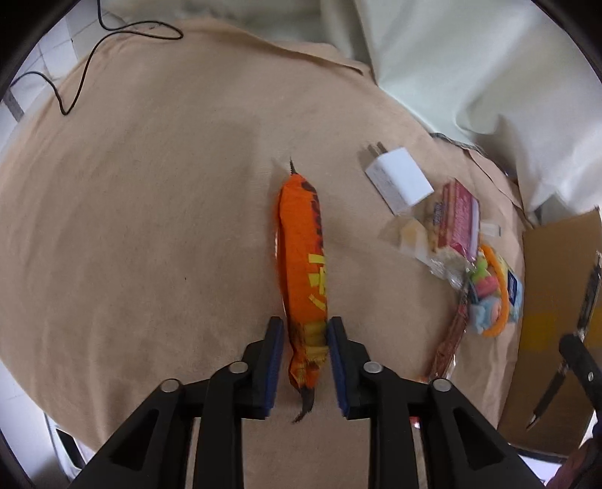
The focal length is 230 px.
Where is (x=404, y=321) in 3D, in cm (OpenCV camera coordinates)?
(7.4, 4.4, 15.8)

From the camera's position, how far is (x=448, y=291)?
17.6cm

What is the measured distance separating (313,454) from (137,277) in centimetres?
16.7

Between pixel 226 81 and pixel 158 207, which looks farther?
pixel 226 81

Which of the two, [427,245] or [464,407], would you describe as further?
[427,245]

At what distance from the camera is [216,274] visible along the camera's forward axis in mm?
130

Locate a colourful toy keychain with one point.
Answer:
(485, 301)

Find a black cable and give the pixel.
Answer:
(87, 68)

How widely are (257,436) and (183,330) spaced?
0.273ft

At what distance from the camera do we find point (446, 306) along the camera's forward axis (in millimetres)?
173

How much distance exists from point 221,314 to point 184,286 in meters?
0.03

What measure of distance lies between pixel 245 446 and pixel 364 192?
20.1 cm

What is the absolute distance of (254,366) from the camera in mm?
83

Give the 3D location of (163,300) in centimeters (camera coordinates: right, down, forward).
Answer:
(-8.4, 2.2, 11.8)

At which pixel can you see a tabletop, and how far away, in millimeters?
[151, 226], 123 millimeters

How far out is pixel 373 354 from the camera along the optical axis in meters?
0.15

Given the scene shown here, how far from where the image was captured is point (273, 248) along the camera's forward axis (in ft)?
0.46

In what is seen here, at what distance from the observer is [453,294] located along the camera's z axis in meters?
0.18

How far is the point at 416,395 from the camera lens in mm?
67

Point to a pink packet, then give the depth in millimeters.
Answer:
[463, 218], 151 millimeters

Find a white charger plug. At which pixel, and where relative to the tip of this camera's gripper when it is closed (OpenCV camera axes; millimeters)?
(401, 179), offset (72, -97, 24)

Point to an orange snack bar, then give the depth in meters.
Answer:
(303, 256), 0.123 meters

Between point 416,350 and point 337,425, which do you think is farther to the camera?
point 416,350
